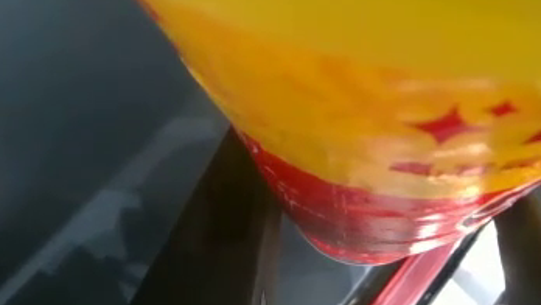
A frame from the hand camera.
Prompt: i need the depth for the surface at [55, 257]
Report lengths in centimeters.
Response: 27 centimeters.

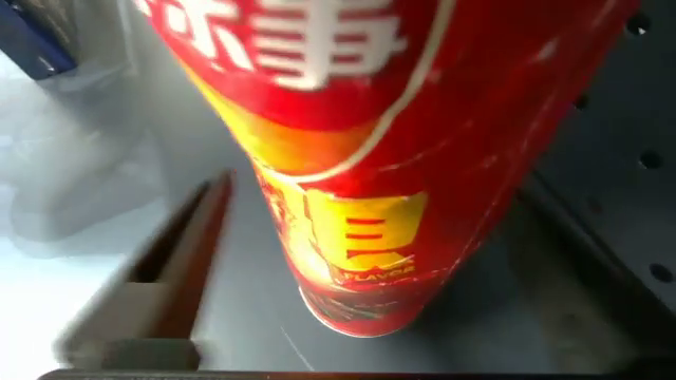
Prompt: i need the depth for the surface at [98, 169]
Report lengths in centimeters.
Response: 23 centimeters.

